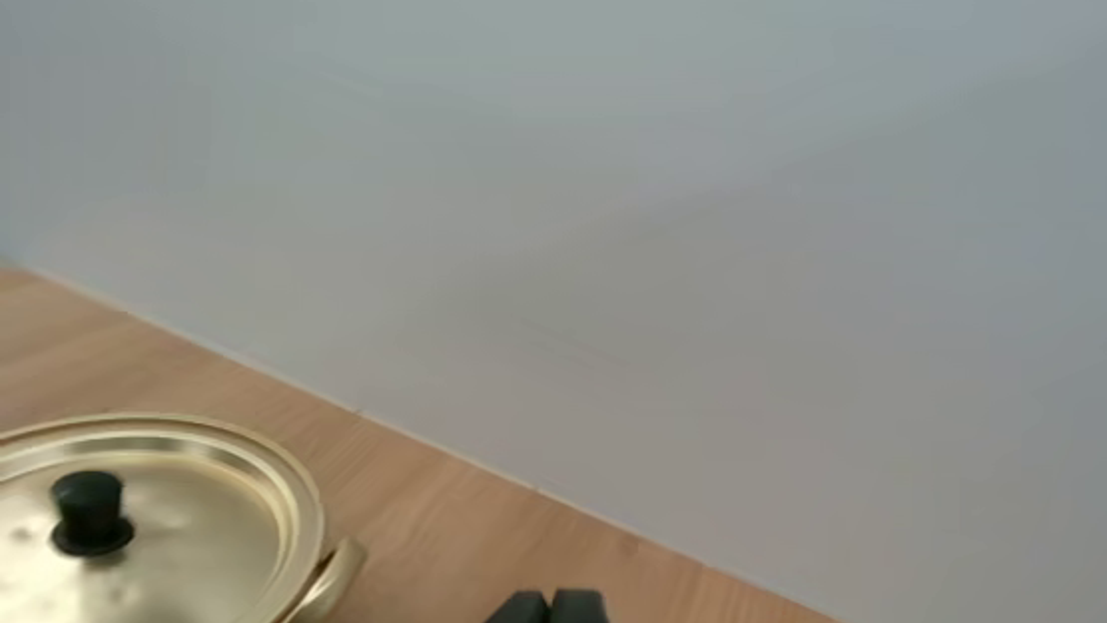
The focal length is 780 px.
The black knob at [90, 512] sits 28.7 cm from the camera.
